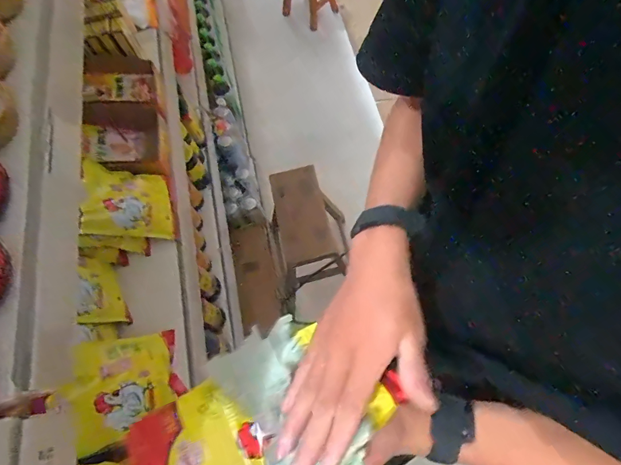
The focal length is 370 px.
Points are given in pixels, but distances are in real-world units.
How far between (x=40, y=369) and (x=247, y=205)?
0.896 meters

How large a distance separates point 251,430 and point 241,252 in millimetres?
1100

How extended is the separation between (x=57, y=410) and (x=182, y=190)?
65.5 cm

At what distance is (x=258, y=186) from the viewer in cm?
148.1

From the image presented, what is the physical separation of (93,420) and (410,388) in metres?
0.472

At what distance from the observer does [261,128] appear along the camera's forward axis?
152.3 cm

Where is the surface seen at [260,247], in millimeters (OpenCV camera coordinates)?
(-182, 54, 1408)

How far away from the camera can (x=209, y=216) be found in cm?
115.6

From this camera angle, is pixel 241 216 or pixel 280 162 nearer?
pixel 241 216

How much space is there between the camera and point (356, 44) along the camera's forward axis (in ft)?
8.021

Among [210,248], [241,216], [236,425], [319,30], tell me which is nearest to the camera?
[236,425]

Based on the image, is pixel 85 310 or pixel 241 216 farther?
pixel 241 216

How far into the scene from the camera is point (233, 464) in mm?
284

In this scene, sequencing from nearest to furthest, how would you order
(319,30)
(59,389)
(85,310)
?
(59,389), (85,310), (319,30)

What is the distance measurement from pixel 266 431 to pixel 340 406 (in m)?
0.066

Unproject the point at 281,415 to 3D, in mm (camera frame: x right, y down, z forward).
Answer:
(-22, 140, 292)

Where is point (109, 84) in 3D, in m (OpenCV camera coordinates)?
(-0.424, -0.315, 0.824)

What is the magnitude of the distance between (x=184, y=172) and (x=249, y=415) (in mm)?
862

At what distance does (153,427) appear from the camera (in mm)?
361

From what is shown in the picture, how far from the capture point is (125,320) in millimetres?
670

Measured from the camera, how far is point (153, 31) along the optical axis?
1027 mm

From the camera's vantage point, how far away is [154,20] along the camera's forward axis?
1112mm

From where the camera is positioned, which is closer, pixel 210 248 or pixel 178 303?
pixel 178 303
